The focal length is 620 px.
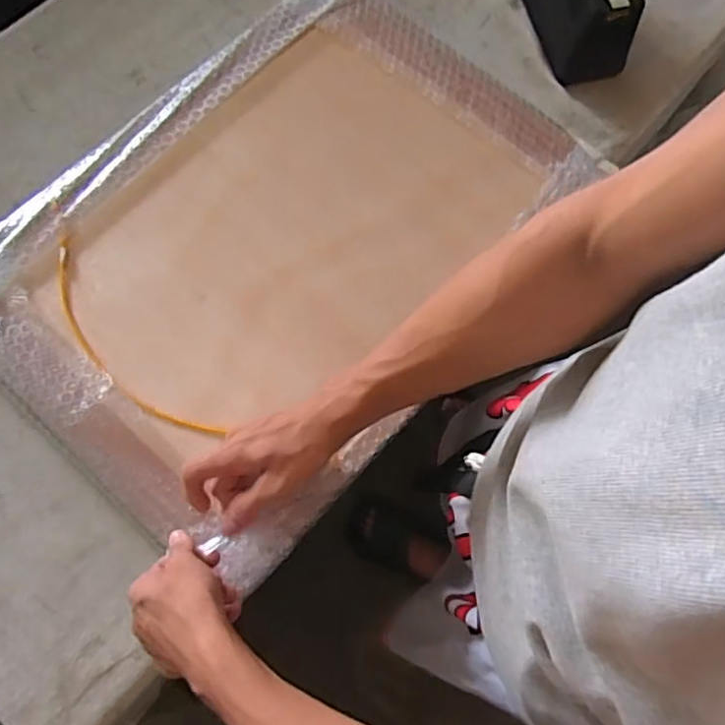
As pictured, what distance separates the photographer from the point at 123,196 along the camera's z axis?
612mm

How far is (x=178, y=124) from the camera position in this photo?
0.636m

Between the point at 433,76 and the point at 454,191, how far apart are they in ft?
0.484

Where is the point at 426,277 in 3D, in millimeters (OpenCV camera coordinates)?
(60, -80, 588)

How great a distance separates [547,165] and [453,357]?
336mm

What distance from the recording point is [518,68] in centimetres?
70.2

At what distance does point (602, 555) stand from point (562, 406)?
147 mm

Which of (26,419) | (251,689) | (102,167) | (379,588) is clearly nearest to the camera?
(251,689)

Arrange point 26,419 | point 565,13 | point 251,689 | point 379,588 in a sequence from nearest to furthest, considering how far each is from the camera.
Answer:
point 251,689
point 26,419
point 565,13
point 379,588

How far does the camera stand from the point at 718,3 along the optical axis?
0.762m

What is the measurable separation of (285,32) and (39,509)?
1.797 ft

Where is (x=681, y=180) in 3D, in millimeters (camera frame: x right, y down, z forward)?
(141, -80, 276)

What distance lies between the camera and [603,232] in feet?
1.043

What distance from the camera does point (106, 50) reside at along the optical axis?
27.51 inches

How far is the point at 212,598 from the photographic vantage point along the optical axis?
410 millimetres

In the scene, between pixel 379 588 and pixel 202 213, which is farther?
pixel 379 588

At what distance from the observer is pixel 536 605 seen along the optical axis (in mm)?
350

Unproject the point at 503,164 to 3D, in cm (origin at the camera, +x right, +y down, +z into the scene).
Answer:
(14.5, -20.3, 64.1)

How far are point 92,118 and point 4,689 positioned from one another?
556 mm

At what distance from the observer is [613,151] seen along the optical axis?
2.245 feet

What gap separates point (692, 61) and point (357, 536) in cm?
92.0

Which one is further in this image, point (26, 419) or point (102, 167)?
point (102, 167)

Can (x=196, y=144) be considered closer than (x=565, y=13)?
Yes
